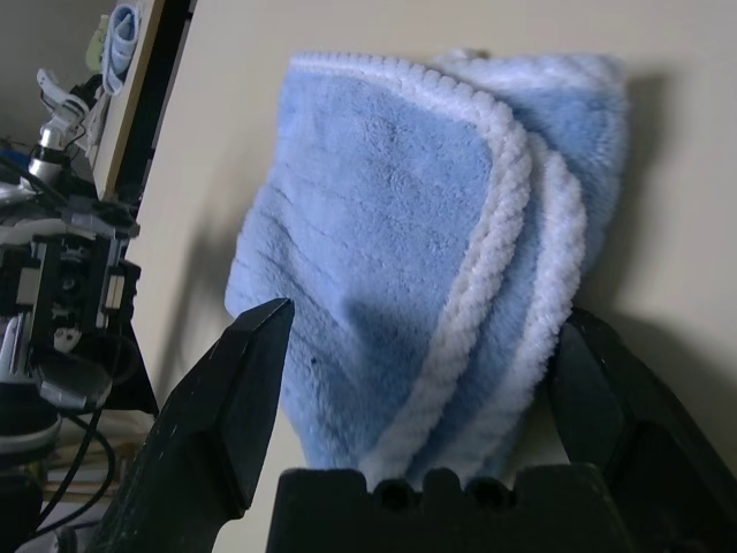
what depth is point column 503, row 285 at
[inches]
~4.5 inches
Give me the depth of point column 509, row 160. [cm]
~11.5 centimetres
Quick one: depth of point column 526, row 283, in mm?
~113 millimetres
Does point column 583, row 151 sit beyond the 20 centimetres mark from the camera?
No
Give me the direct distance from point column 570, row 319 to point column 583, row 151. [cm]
~4.2 centimetres
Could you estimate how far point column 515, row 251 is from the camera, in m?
~0.114 metres
